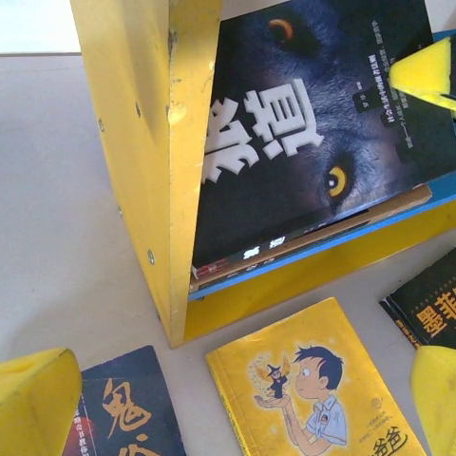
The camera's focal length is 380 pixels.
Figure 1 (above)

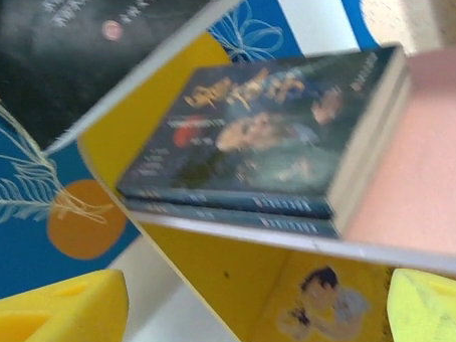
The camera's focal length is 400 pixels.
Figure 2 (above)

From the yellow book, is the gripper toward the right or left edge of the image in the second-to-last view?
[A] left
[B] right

[A]

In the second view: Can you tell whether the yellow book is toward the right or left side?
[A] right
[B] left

[A]

